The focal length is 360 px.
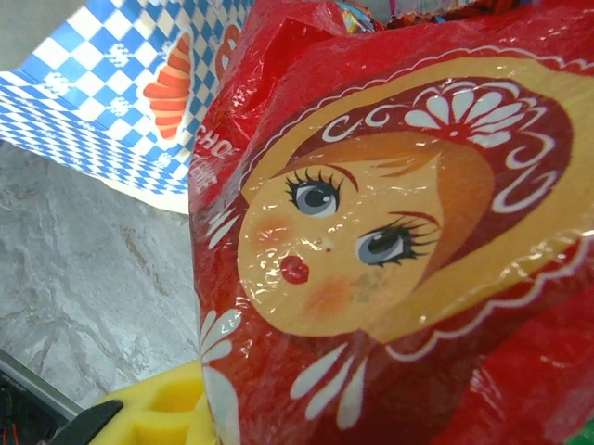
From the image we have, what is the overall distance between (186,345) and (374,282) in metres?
0.408

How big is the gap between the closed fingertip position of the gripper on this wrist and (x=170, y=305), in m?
0.383

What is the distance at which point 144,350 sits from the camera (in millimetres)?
433

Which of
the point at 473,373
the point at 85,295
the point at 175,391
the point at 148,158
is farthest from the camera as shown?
the point at 85,295

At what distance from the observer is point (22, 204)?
1.804ft

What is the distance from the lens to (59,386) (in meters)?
0.454

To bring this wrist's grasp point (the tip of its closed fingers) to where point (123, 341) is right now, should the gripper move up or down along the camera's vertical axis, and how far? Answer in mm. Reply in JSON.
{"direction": "down", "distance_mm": 111}

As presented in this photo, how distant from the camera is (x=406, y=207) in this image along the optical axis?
0.066m

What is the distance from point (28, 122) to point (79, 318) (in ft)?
1.009

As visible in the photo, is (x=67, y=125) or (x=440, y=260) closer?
(x=440, y=260)

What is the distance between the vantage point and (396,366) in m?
0.048

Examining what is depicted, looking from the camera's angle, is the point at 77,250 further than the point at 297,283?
Yes

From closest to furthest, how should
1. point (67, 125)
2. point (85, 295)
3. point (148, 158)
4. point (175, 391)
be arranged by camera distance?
1. point (175, 391)
2. point (67, 125)
3. point (148, 158)
4. point (85, 295)

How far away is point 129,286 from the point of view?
46.0 centimetres

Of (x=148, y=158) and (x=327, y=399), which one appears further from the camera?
(x=148, y=158)

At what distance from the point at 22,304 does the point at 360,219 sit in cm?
60.0

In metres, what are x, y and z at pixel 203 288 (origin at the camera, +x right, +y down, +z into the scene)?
(-0.020, 0.014, 0.078)

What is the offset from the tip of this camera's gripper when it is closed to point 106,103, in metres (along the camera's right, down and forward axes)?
(-0.116, -0.107, 0.122)

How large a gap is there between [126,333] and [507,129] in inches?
18.89

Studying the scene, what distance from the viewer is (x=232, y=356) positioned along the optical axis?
63mm

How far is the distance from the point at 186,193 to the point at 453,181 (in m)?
0.312

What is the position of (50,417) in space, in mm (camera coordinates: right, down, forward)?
(-301, 237, 437)

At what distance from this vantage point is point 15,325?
497mm

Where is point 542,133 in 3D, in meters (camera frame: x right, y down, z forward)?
(0.041, -0.015, 0.060)

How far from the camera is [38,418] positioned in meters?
0.440

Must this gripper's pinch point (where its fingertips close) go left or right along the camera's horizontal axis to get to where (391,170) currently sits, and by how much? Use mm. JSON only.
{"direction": "right", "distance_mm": 18}

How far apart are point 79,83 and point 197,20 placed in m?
0.089
